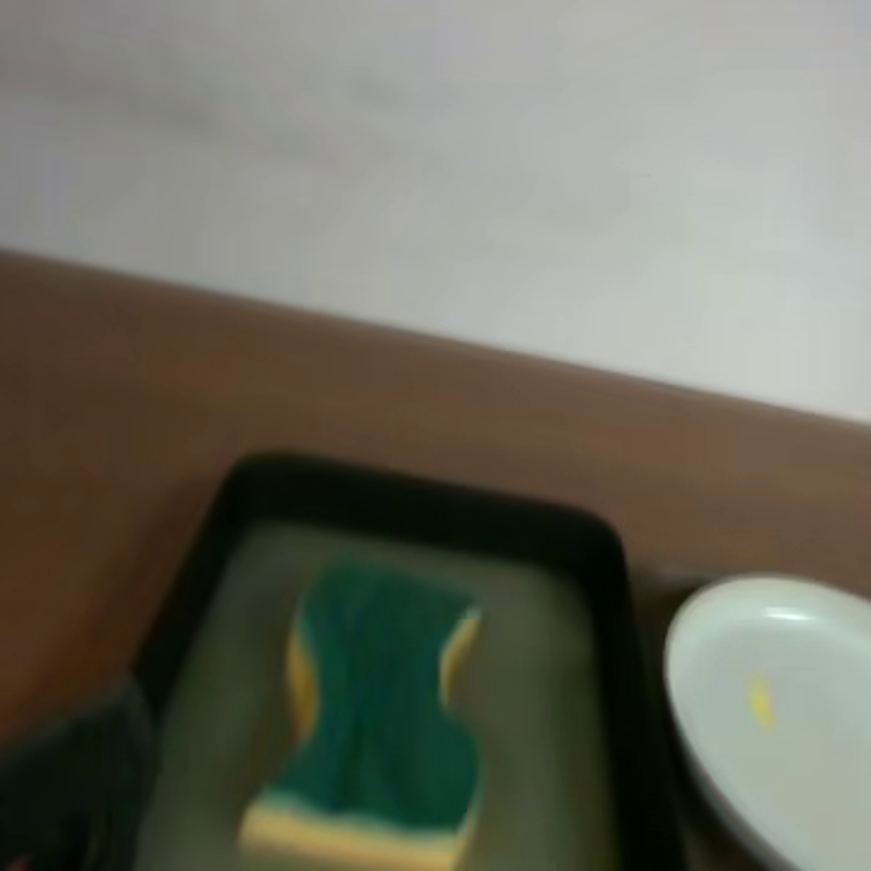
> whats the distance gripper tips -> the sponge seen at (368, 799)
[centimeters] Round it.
18
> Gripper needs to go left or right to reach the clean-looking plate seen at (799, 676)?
right
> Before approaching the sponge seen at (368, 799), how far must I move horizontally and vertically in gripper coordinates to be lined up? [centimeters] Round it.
6 left; 14 down
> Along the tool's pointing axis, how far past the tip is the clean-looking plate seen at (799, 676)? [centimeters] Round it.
23
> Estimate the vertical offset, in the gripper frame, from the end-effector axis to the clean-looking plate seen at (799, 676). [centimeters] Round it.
21 down
